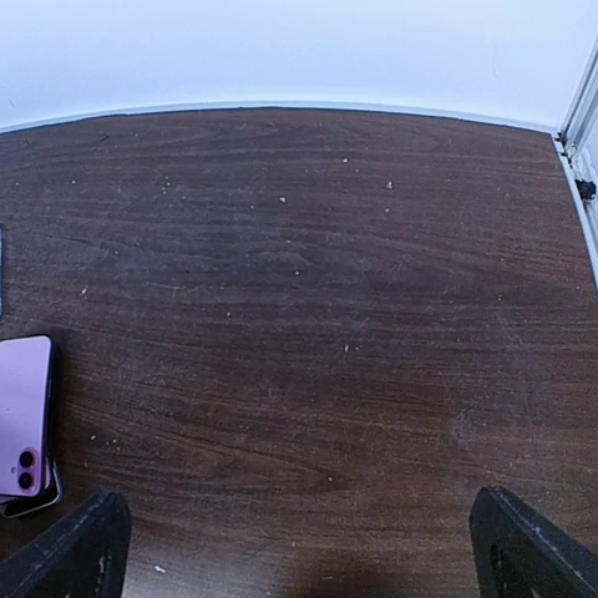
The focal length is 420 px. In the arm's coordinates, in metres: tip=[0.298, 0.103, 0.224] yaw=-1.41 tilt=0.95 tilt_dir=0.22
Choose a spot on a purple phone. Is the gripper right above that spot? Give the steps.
Purple phone: pixel (16, 401)
Spot straight below the gripper: (328, 523)
Error right in the image ≈ -0.262 m
Error up in the image ≈ 0.082 m
Image right, in the arm's axes = (cos(yaw), sin(yaw)) = (cos(-1.41), sin(-1.41)) = (0.160, -0.987)
Image up, in the arm's axes = (-sin(yaw), cos(yaw)) = (0.987, 0.160)
Move = error right · image right + error up · image up = -0.262 · (0.160, -0.987) + 0.082 · (0.987, 0.160) = (0.039, 0.272) m
New position = tip + move = (0.298, 0.103) + (0.039, 0.272) = (0.337, 0.375) m
Distance to move = √(0.039² + 0.272²) = 0.275 m
Lined up (within 0.02 m)? 0.275 ≥ 0.02, so no
